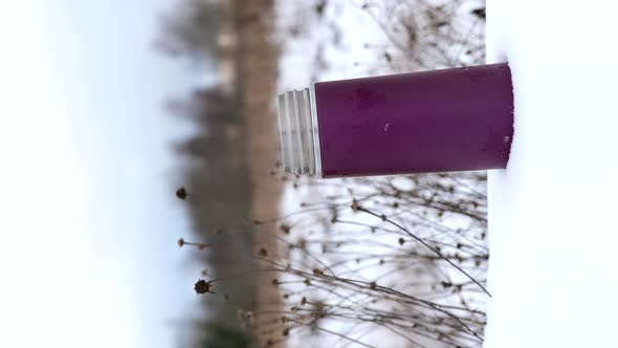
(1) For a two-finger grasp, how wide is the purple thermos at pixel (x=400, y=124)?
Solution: approx. 0.069 meters
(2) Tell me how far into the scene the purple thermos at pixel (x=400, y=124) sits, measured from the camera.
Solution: approx. 0.623 meters
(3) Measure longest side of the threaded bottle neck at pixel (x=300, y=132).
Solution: approx. 0.062 meters
